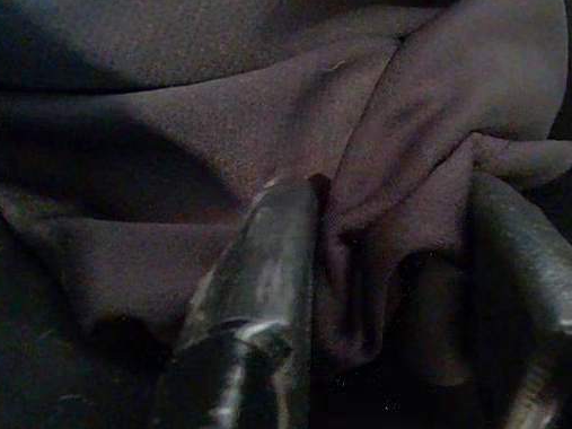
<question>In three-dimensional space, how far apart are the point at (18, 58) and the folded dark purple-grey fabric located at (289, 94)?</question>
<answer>5.4 cm</answer>
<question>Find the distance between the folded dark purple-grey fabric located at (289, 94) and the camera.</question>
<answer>9.4 cm</answer>
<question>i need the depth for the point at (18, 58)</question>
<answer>9.1 cm</answer>
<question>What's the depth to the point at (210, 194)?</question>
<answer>9.5 cm</answer>
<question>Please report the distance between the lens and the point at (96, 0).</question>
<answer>8.6 cm</answer>
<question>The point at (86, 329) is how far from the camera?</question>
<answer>9.7 cm</answer>
